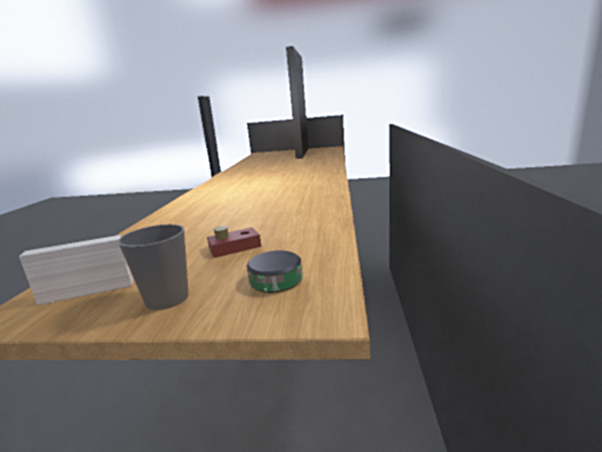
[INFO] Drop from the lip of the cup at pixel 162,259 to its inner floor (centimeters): 9.6
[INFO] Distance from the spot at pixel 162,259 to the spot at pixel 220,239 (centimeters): 20.7
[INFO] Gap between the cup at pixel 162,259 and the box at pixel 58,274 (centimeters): 5.0
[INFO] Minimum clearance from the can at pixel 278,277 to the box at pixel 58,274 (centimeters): 19.7
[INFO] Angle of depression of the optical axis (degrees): 19
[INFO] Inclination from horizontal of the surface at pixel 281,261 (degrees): 0
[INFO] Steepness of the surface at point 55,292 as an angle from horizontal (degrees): 90
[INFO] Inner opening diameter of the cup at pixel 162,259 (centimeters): 8.2
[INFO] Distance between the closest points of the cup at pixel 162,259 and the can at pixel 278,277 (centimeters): 8.7
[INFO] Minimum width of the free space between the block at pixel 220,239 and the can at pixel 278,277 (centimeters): 10.6
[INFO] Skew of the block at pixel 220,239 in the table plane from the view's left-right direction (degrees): 24
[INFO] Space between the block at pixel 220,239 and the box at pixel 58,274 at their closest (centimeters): 13.9
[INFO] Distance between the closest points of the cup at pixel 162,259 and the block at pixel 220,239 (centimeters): 10.8
